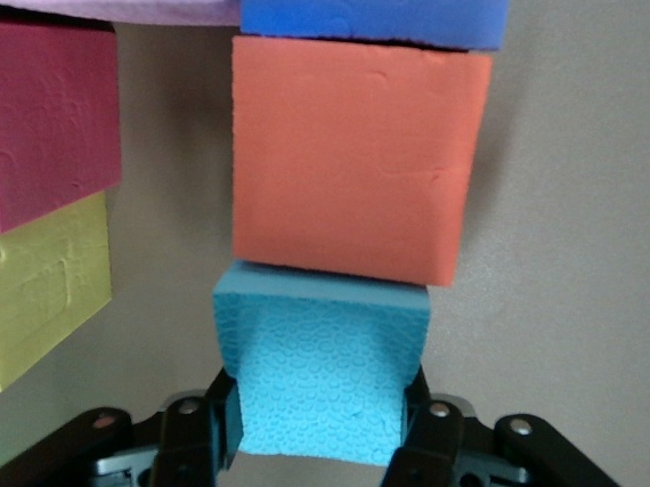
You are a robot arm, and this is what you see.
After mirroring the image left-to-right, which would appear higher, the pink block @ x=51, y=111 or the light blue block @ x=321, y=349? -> The pink block.
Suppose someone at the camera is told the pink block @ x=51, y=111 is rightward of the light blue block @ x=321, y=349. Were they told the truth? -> No.
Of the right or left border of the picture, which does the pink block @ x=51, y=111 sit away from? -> Right.
